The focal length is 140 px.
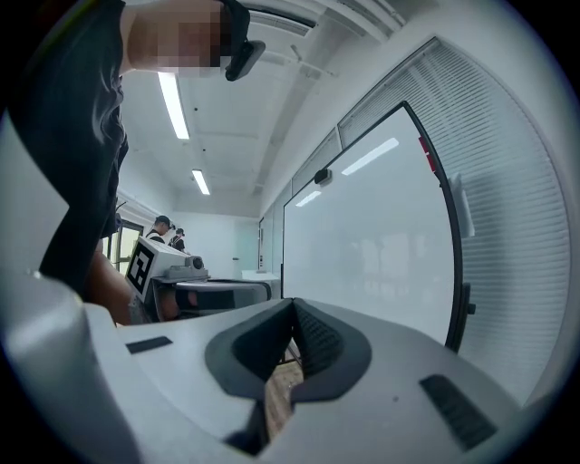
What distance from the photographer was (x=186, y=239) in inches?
154.12

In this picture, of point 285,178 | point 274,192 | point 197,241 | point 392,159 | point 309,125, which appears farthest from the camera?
point 197,241

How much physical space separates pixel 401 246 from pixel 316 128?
5.325 feet

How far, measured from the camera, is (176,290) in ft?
0.375

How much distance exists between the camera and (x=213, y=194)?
433.4 centimetres

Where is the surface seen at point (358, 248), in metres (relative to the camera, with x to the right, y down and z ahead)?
(0.260, 0.069, 0.501)

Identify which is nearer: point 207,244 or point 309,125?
point 309,125

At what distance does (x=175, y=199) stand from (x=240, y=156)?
10.110 ft

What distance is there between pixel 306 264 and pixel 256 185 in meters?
3.953

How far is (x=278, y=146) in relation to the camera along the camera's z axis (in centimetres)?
270.1

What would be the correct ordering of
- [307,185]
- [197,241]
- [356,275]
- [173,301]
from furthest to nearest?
[197,241]
[307,185]
[356,275]
[173,301]

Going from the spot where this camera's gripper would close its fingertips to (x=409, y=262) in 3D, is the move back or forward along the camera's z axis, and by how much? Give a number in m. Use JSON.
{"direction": "forward", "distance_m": 0.209}

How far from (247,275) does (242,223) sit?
7.681 feet

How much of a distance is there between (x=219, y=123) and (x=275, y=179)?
5.357 feet

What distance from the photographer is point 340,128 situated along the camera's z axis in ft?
3.393

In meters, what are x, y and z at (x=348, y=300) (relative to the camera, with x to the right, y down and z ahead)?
(0.240, 0.295, 0.520)

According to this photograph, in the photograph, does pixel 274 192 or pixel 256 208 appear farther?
pixel 256 208

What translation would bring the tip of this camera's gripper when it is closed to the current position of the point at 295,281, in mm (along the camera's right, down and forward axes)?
(38, 334, 907)

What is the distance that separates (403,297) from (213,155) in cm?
382.9

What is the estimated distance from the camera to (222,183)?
401.4cm

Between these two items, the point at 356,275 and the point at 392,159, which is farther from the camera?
the point at 356,275

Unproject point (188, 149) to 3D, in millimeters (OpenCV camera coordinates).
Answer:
(-2218, -1753, 2277)

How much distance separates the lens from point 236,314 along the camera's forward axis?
7.1cm

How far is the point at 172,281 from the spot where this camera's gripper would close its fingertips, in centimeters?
13.0

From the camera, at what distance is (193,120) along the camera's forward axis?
171.7cm

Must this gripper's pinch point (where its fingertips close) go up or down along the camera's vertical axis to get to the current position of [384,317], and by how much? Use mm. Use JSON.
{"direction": "down", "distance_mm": 235}

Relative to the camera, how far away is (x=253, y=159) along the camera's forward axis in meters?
3.038
